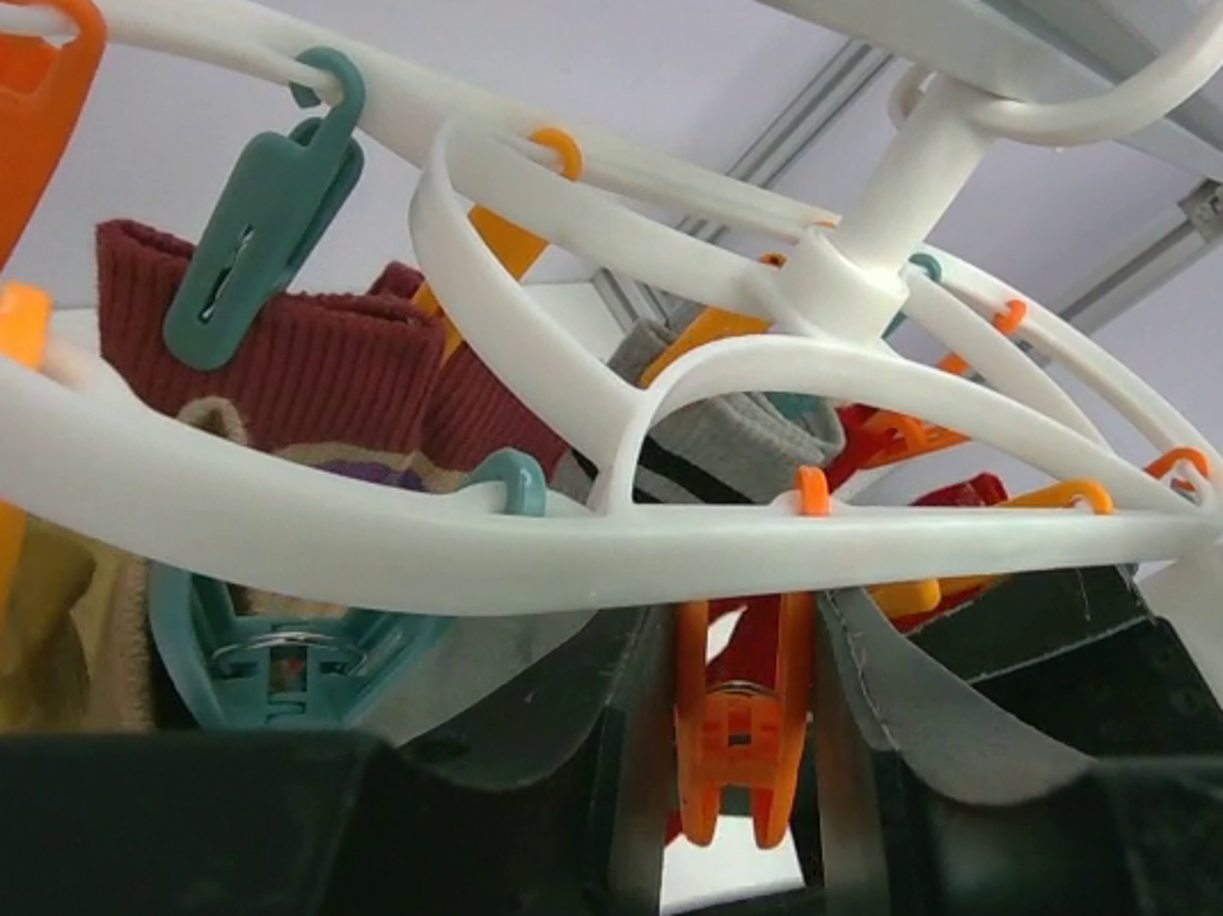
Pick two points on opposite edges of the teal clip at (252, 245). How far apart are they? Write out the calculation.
Actual size ~ 6.1 cm
Opposite edges: (184, 360), (357, 71)
Size in the image = sqrt((357 - 184)**2 + (360 - 71)**2) = 337 px
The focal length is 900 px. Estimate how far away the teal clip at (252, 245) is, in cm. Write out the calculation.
Distance = focal length * actual size / size in the image = 900 * 6.1 / 337 = 16.3 cm
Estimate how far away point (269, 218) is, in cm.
15.6
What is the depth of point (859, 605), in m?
0.119
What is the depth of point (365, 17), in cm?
48.7
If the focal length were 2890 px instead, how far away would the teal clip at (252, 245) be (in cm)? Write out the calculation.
Distance = focal length * actual size / size in the image = 2890 * 6.1 / 337 = 52.3 cm
